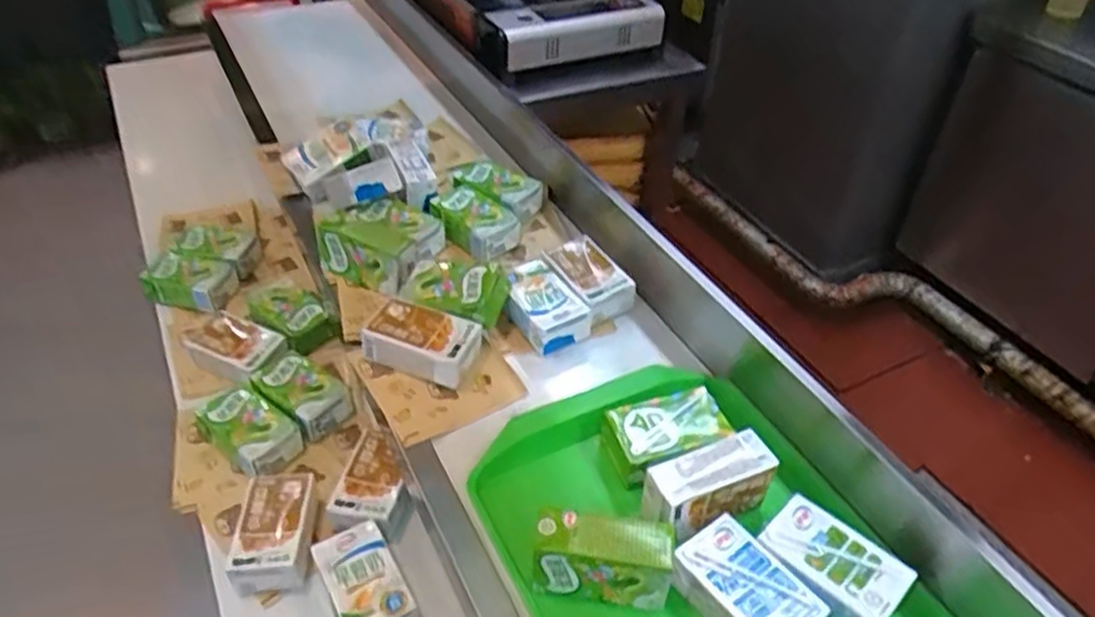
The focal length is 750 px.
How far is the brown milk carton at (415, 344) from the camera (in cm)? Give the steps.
Endpoints: (366, 323), (474, 362)
Actual size ≈ 12.1 cm
Size in pixels = √((474 − 366)² + (362 − 323)²) = 115 px
Depth = focal length × actual size ÷ size in pixels = 750 × 12.1 ÷ 115 = 78.9 cm
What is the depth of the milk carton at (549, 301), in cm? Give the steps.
Endpoints: (513, 266), (577, 342)
Actual size ≈ 11.2 cm
Size in pixels = √((577 − 513)² + (342 − 266)²) = 99 px
Depth = focal length × actual size ÷ size in pixels = 750 × 11.2 ÷ 99 = 84.8 cm
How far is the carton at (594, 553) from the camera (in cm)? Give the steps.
Endpoints: (533, 548), (673, 571)
Actual size ≈ 11.2 cm
Size in pixels = √((673 − 533)² + (571 − 548)²) = 142 px
Depth = focal length × actual size ÷ size in pixels = 750 × 11.2 ÷ 142 = 59.2 cm
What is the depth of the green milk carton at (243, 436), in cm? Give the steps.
Endpoints: (217, 394), (284, 469)
Actual size ≈ 11.1 cm
Size in pixels = √((284 − 217)² + (469 − 394)²) = 101 px
Depth = focal length × actual size ÷ size in pixels = 750 × 11.1 ÷ 101 = 82.4 cm
